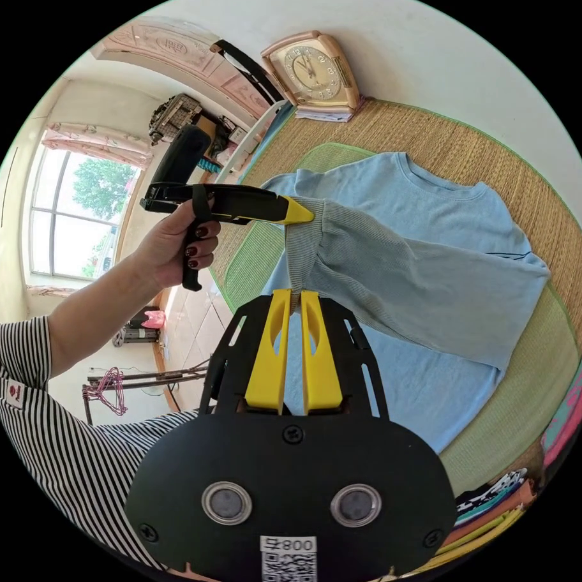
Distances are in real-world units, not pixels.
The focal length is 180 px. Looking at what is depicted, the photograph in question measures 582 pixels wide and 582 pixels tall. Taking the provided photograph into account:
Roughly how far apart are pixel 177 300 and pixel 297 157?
2.901m

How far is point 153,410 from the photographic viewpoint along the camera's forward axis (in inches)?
82.98

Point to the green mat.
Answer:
(535, 375)

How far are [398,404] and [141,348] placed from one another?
4.470 meters

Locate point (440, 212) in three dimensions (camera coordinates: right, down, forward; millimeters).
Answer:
(328, -175, 287)

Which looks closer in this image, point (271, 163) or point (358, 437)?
point (358, 437)

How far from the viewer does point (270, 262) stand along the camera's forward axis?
56.3 centimetres

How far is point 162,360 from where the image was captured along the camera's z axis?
118.74 inches

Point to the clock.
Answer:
[311, 69]

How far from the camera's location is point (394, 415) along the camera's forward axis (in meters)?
0.295

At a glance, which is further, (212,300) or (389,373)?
(212,300)

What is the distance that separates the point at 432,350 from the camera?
27.6 centimetres

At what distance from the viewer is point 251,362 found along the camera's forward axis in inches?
2.80

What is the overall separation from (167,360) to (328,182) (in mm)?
3833

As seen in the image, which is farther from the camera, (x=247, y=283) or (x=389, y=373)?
(x=247, y=283)

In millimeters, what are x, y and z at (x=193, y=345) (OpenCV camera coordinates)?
(-1322, 723, 2109)

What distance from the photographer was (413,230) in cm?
32.6

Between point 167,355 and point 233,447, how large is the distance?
3.867m

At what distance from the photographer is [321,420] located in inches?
1.85
